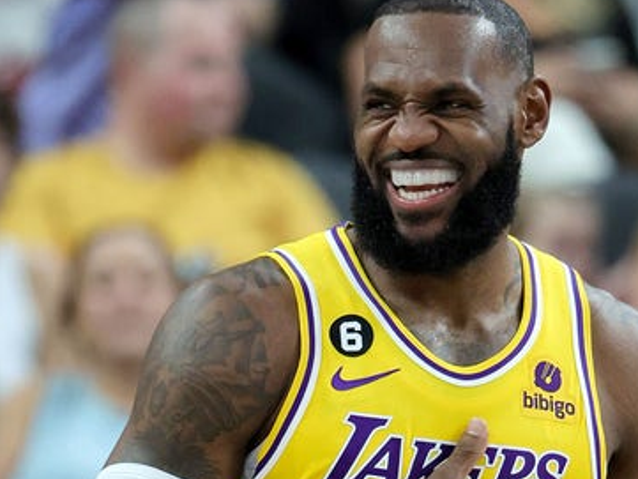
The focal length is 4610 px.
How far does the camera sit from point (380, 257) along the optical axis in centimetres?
882

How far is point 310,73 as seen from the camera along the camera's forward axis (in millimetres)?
20783

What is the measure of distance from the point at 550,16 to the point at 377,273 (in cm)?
1127

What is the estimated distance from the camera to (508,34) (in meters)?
8.73

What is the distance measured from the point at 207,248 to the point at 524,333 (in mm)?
7975

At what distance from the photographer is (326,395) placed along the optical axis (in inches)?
334

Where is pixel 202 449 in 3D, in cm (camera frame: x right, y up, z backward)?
(-21, -38, -843)

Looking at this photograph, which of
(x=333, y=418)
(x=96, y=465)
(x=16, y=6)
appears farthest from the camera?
(x=16, y=6)

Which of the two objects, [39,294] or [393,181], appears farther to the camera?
[39,294]

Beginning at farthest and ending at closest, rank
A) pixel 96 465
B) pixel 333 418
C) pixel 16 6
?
1. pixel 16 6
2. pixel 96 465
3. pixel 333 418

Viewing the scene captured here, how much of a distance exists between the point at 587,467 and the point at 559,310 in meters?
0.39

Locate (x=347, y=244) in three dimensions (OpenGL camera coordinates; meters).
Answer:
(0.06, -0.01, -8.99)

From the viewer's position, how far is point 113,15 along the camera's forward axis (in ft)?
60.4

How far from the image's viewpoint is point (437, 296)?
8.94 m

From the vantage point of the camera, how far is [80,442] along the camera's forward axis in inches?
604

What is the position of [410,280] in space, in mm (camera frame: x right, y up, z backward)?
(177, -78, -8882)

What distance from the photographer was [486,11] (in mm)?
8703

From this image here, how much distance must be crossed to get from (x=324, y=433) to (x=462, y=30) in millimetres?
801

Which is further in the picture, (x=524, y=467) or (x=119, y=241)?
(x=119, y=241)

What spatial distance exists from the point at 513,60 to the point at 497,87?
106mm

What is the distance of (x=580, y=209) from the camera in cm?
1781

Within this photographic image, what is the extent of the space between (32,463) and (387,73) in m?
7.05
